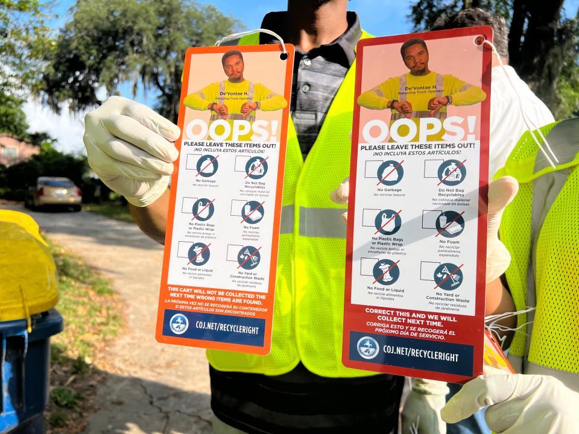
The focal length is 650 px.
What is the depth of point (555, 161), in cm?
61.9
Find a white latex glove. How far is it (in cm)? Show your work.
Location: (131, 148)
Endpoints: (105, 101), (158, 198)
Span in the image = sqrt((158 - 105)^2 + (198 - 101)^2) = 111 px
True span: about 11.0 cm
Depth = focal length * true span / span in the image = 650 * 11.0 / 111 = 64.4 cm
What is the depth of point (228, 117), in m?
0.635
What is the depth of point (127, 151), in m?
0.642
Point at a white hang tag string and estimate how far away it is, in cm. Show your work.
Location: (522, 108)
Endpoints: (482, 35), (554, 167)
Span in the image = sqrt((554 - 482)^2 + (167 - 35)^2) = 150 px
True span: about 14.1 cm
Depth = focal length * true span / span in the image = 650 * 14.1 / 150 = 61.1 cm
